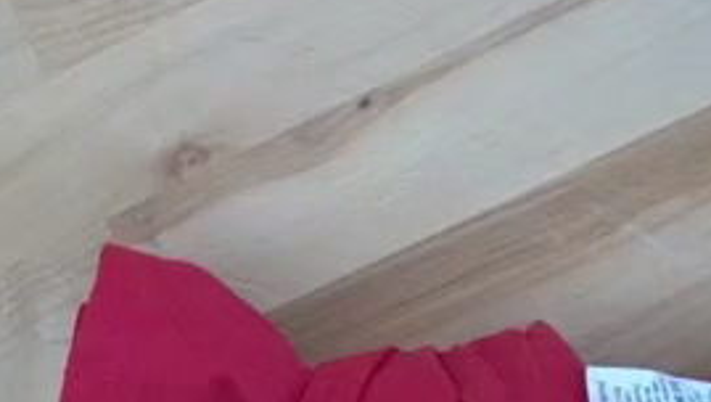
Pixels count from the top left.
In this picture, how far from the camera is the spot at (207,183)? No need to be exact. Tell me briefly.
The z-distance from the camera to the spot at (207,183) is 26 centimeters.
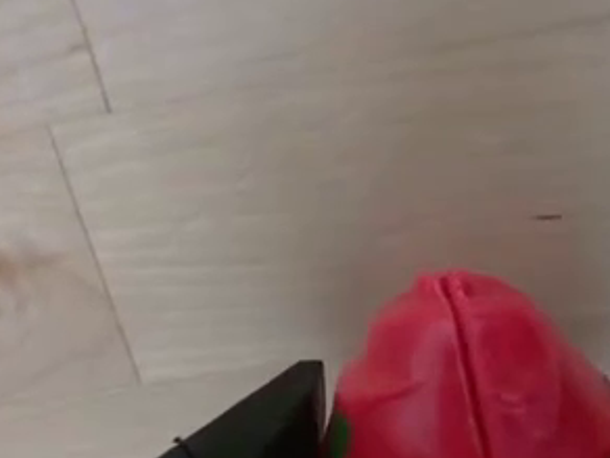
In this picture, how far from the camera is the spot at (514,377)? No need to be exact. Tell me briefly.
The z-distance from the camera to the spot at (514,377) is 8 centimeters.
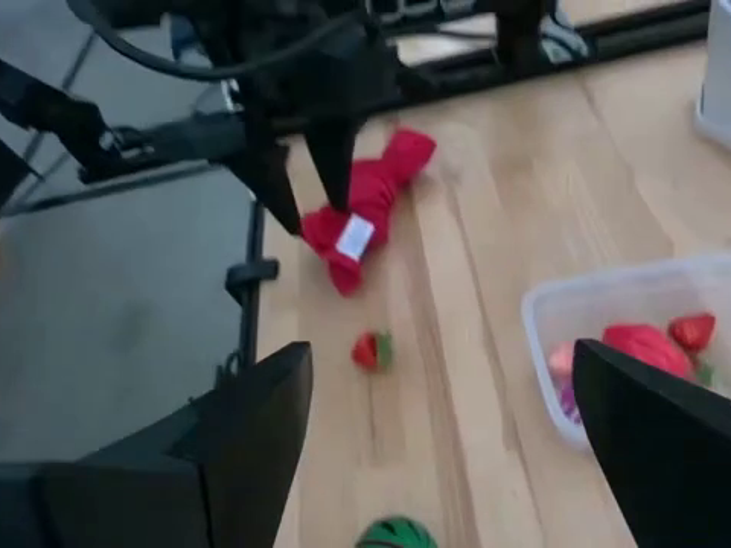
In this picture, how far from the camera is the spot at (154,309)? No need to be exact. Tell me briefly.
The z-distance from the camera to the spot at (154,309) is 167 centimeters.
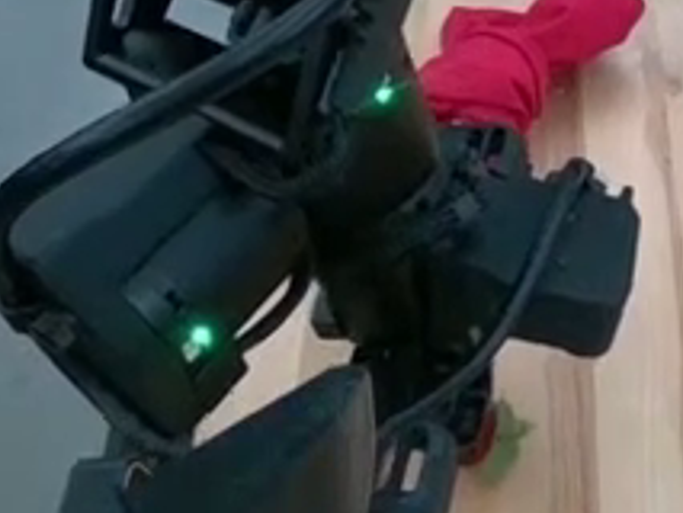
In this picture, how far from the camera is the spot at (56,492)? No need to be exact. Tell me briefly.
The z-distance from the camera to the spot at (56,492) is 146 centimeters.
